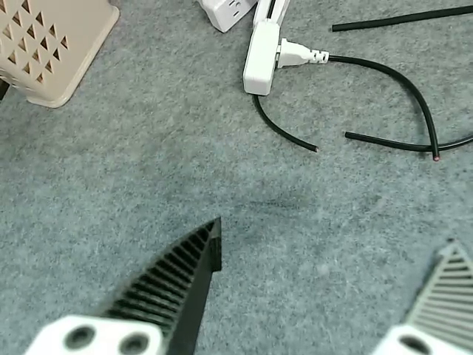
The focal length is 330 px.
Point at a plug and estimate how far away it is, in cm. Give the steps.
Pixel: (299, 54)
Opposite edges: (279, 52), (327, 58)
Size in pixels = √((327 - 279)² + (58 - 52)²) = 48 px
True size ≈ 3.9 cm
Depth = focal length × true size / size in pixels = 330 × 3.9 / 48 = 26.8 cm
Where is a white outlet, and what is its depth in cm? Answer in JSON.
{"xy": [260, 62], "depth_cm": 24.3}
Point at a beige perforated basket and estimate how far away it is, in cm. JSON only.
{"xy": [52, 44], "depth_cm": 32.8}
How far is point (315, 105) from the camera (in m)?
0.25
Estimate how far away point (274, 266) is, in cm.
21.2
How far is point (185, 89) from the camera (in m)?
0.30
